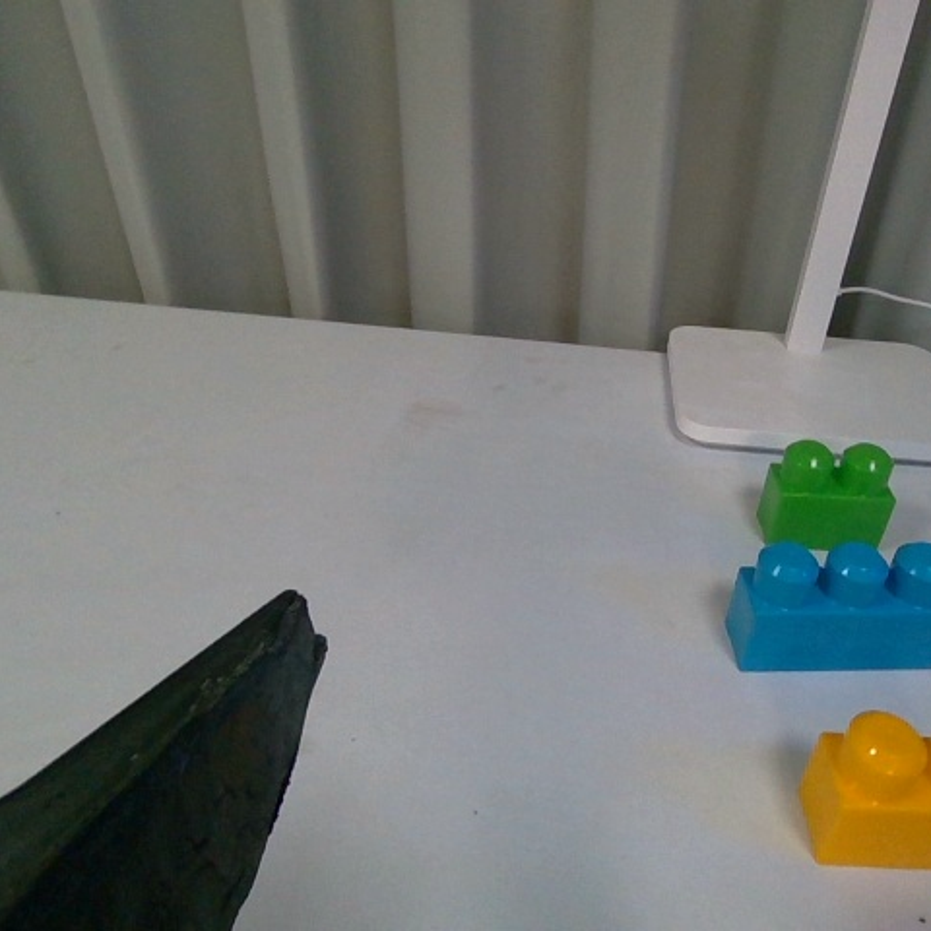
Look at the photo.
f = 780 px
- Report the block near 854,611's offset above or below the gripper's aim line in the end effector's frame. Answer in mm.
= down: 149
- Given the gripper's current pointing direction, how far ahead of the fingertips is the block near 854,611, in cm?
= 18
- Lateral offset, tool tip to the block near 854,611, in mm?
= right: 119
